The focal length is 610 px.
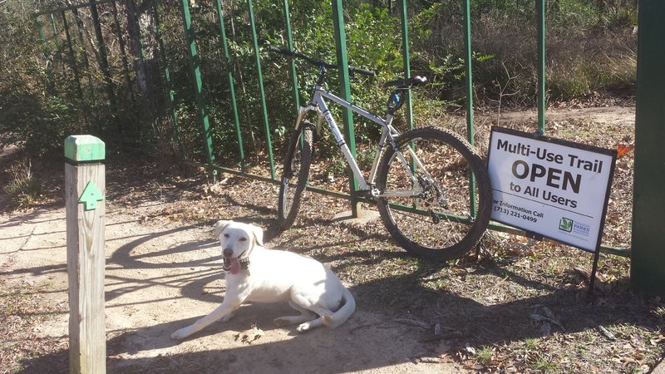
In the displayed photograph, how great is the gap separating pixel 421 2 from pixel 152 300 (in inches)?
467

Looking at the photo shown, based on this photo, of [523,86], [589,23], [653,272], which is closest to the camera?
[653,272]

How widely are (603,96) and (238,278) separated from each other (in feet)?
25.5

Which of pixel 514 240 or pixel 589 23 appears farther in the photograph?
pixel 589 23

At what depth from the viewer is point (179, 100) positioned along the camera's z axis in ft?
23.7

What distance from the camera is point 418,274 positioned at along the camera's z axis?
4.18 m

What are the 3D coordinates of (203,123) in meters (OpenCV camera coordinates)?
(-1.42, -0.70, 6.72)

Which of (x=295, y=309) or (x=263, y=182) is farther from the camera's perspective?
(x=263, y=182)

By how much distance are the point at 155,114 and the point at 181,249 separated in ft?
9.33

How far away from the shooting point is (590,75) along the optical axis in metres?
9.73

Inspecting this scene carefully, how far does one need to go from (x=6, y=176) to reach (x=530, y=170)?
7.01 meters

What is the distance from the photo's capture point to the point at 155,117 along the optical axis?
292 inches

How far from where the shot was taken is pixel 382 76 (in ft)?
24.5

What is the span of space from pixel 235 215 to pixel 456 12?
29.1 ft

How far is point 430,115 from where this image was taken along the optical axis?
7.84m

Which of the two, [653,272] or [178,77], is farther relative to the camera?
[178,77]

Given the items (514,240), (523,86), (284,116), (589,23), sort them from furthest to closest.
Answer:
(589,23) > (523,86) > (284,116) > (514,240)

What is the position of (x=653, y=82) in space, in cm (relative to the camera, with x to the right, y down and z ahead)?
(169, -55, 322)

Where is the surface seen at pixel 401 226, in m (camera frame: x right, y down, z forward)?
(0.55, 0.32, 4.94)

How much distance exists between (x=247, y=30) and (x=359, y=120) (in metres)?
1.67

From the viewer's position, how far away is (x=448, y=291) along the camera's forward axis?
391 cm

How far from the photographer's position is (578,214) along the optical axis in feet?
11.9

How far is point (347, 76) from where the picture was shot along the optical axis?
193 inches
